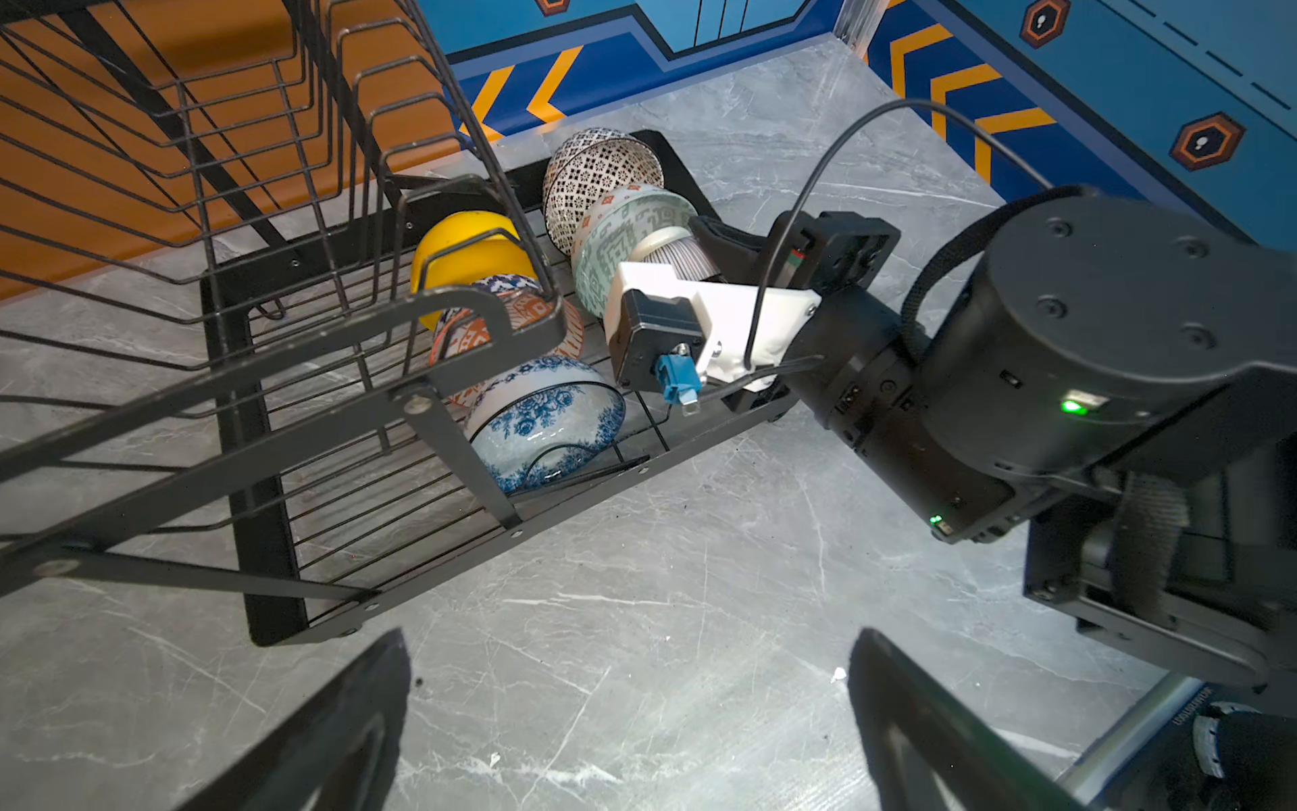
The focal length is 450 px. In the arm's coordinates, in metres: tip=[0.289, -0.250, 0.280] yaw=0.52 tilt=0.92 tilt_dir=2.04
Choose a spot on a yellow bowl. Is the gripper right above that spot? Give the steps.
Yellow bowl: pixel (493, 257)
Going straight down, the gripper lands at: (604, 640)
Gap right in the picture ≈ -0.089 m
Gap up in the picture ≈ 0.243 m
Picture right, in the arm's axes = (cos(yaw), sin(yaw)) = (cos(0.52), sin(0.52)) = (0.868, 0.497)
Picture up, in the arm's axes = (-sin(yaw), cos(yaw)) = (-0.497, 0.868)
Move = gap right × picture right + gap up × picture up = -0.089 × (0.868, 0.497) + 0.243 × (-0.497, 0.868) = (-0.198, 0.167) m
New position = tip + move = (0.289, -0.250) + (-0.198, 0.167) = (0.091, -0.083) m
Distance to move = √((-0.198)² + 0.167²) = 0.259 m
Lined up (within 0.02 m)? 0.259 ≥ 0.02, so no
